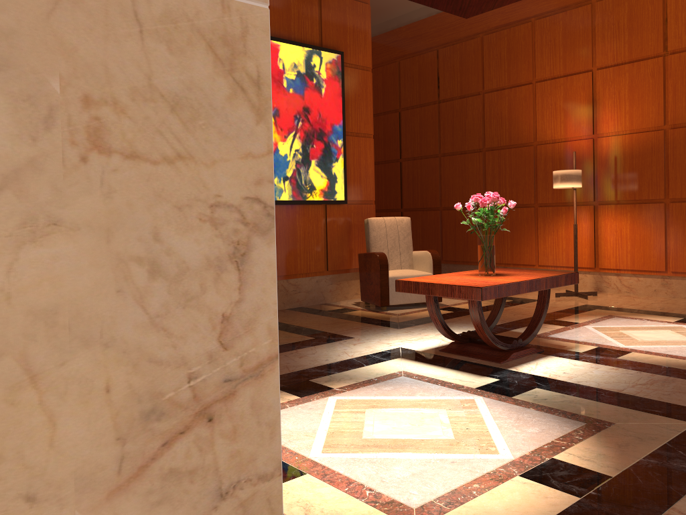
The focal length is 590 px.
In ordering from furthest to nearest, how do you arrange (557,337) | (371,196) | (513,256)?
(513,256), (371,196), (557,337)

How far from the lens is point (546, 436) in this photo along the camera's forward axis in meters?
2.58

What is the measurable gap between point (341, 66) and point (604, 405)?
192 inches

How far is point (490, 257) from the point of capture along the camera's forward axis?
13.7ft

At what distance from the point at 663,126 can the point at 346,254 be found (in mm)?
3790

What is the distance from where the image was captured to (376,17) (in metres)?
9.58

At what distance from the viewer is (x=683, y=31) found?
6327 mm

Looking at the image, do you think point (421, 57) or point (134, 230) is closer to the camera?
point (134, 230)

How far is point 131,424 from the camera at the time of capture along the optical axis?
53 centimetres

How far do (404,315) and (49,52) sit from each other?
5.48 m

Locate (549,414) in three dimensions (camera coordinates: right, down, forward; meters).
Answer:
(1.00, 0.87, 2.87)

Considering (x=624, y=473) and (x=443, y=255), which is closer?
(x=624, y=473)

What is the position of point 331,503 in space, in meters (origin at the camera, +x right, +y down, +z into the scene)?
(-0.04, 0.92, 2.02)

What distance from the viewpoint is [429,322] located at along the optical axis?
538 cm

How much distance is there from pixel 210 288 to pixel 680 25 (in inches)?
285

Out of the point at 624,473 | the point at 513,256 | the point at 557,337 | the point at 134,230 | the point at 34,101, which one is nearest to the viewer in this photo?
the point at 34,101

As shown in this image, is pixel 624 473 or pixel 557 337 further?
pixel 557 337

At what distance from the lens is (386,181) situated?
980 cm

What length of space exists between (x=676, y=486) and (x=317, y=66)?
544cm

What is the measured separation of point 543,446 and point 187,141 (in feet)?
7.74

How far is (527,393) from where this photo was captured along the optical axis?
3.21 m

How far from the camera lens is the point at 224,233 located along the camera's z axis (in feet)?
1.92

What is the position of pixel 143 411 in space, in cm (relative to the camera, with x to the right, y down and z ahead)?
(-18, 16, 53)
